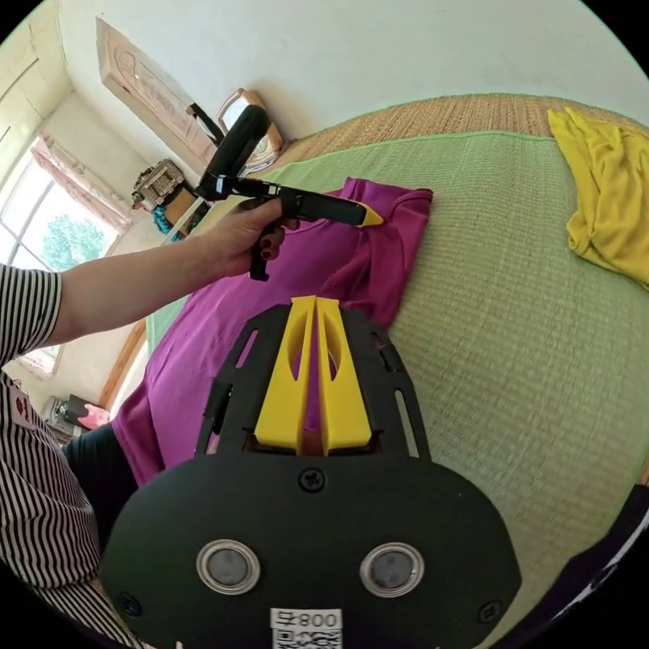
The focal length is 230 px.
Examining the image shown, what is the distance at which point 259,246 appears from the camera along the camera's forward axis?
243 mm

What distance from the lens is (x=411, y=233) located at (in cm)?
21.6

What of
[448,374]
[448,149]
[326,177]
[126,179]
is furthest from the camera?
[126,179]

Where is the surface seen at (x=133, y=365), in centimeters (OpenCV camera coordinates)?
(-247.3, 59.6, 229.3)

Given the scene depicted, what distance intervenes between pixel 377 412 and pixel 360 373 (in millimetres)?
16

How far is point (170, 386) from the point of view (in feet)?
1.094

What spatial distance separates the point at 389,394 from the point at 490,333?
13.1 cm

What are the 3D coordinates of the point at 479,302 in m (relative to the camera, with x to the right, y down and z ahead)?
(0.130, -0.016, 0.164)

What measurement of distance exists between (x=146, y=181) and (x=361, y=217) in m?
2.532

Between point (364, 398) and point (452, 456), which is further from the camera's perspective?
point (452, 456)

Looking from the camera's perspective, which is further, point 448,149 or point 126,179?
point 126,179

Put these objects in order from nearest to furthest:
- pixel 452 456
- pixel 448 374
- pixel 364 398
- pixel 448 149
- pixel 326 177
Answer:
pixel 364 398 < pixel 452 456 < pixel 448 374 < pixel 448 149 < pixel 326 177

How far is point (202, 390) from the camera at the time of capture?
0.291 metres

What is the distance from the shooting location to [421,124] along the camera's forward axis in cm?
33.9

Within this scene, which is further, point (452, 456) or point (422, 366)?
point (422, 366)

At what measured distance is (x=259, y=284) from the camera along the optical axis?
354mm

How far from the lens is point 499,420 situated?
12.1cm

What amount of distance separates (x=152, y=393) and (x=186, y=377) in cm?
11.7

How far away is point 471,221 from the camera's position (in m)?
0.197

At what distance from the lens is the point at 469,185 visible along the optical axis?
216mm

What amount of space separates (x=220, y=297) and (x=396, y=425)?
0.419 m

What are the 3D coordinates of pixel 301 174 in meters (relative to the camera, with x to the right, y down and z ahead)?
(-0.060, -0.398, 0.519)

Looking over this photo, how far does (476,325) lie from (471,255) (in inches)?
2.85
